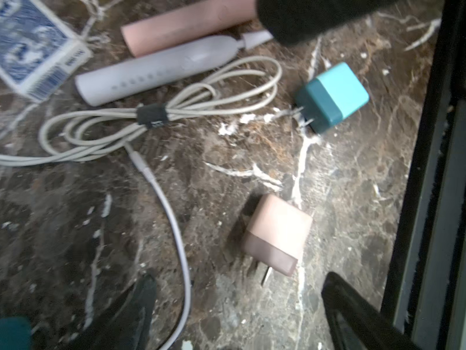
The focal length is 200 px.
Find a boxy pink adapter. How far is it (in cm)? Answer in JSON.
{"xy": [276, 233], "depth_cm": 14.4}
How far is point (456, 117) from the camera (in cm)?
19.3
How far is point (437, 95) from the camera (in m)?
0.195
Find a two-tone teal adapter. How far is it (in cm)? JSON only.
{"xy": [333, 95], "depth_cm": 16.1}
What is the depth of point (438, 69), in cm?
19.9
